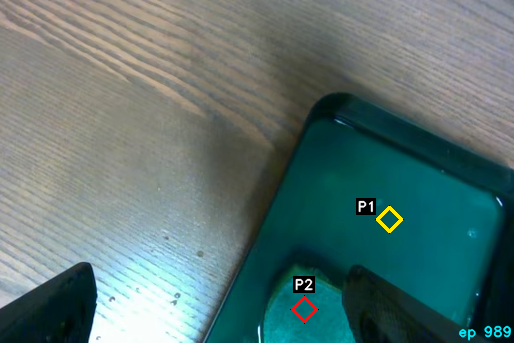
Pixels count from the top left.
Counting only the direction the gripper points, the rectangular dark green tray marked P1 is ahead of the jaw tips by 13.6 cm.
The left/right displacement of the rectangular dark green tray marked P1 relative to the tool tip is 13.8 cm to the right.
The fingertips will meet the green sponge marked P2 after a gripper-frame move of 5.8 cm to the right, 10.6 cm down and 7.8 cm forward.
